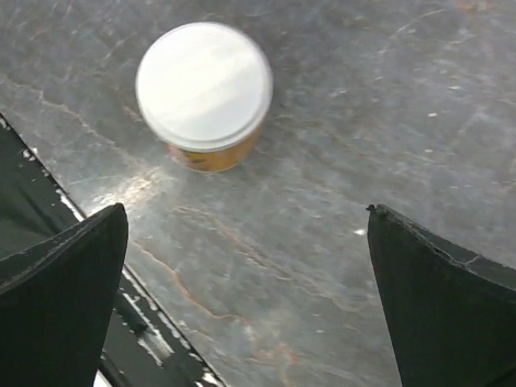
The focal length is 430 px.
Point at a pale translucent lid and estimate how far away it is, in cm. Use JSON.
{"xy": [203, 76], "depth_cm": 21.0}
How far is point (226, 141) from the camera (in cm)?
20.8
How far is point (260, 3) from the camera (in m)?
0.30
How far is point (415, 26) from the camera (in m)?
0.30
